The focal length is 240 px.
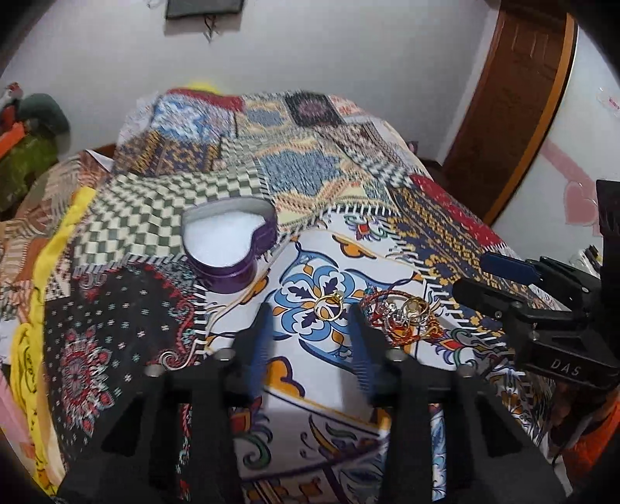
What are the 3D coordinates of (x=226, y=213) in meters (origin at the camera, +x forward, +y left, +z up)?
(0.240, 0.089, 0.038)

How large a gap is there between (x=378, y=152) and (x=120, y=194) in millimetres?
563

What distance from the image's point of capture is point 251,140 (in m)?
0.485

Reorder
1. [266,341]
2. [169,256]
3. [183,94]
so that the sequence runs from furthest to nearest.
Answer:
1. [183,94]
2. [169,256]
3. [266,341]

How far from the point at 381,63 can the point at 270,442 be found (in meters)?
1.766

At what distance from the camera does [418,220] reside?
0.299 m

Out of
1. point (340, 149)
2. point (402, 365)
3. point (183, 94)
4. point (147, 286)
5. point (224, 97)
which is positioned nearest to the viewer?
point (402, 365)

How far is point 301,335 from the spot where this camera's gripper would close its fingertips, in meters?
0.023

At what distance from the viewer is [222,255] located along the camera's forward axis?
0.192 m

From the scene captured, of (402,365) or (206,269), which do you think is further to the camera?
(206,269)

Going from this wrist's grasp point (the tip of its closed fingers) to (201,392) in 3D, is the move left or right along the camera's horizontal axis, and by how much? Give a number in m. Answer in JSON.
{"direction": "left", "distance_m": 0.033}

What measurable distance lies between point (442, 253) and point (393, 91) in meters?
1.643

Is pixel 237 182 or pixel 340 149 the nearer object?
pixel 237 182

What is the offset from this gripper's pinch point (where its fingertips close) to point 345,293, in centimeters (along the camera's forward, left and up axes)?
(4.6, -2.7, 0.2)

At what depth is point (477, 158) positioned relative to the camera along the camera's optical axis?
1503mm

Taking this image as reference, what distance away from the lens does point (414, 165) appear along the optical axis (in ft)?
1.827

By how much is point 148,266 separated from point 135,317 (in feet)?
0.208

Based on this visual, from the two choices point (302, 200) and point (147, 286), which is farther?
point (302, 200)

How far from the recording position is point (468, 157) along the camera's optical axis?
159.3 centimetres

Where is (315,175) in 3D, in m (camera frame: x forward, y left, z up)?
(0.335, -0.006, 0.109)

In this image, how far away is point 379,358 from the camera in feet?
0.259

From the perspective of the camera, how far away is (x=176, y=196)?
27.1cm

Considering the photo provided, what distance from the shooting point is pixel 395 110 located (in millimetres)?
1474

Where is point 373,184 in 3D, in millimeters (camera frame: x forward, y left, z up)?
(313, -86, 90)

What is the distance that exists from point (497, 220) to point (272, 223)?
4.348 feet

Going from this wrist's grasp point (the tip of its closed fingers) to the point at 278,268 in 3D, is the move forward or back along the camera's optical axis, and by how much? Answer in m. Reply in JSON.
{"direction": "forward", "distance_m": 0.075}

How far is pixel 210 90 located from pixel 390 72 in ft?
3.800
